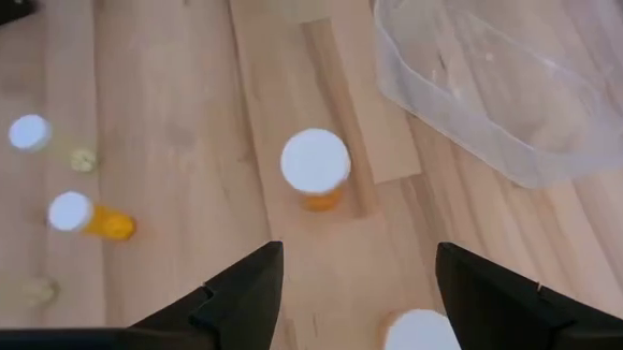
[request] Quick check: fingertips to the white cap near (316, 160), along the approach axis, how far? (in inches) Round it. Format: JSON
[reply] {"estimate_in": 5}
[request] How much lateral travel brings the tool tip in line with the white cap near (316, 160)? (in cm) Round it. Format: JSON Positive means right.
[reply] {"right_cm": -2}
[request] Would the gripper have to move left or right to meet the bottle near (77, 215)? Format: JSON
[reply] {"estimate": "left"}
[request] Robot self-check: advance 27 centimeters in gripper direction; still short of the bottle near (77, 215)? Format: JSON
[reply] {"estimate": false}
